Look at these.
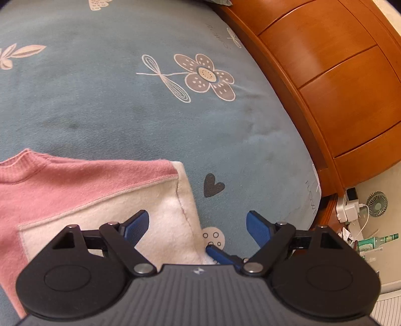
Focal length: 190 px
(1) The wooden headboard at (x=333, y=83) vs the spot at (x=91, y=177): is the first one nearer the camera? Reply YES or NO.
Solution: NO
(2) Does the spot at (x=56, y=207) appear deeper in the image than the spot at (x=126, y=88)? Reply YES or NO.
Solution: NO
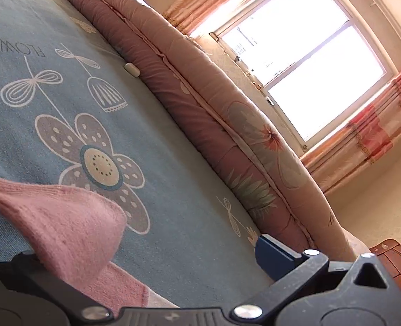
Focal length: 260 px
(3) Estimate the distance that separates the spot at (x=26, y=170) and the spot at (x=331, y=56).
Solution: My estimate is 263.8cm.
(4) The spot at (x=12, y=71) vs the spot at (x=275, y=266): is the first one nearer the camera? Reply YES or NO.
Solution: NO
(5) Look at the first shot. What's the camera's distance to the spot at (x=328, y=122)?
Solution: 47.9cm from the camera.
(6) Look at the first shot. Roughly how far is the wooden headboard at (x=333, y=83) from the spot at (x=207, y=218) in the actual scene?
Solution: Roughly 55.8cm.
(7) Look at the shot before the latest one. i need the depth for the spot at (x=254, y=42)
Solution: 54.0cm, roughly.
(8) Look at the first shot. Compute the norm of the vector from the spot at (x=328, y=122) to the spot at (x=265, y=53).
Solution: About 31.5cm.
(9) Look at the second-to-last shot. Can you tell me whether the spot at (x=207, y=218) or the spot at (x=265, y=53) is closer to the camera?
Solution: It looks like the spot at (x=207, y=218) is nearer.
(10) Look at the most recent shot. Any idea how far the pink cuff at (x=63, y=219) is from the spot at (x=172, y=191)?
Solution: Best guess: 29.7cm.
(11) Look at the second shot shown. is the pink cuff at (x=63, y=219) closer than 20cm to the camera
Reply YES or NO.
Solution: YES
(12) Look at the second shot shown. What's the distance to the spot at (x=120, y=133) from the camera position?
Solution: Estimated at 37.7cm.
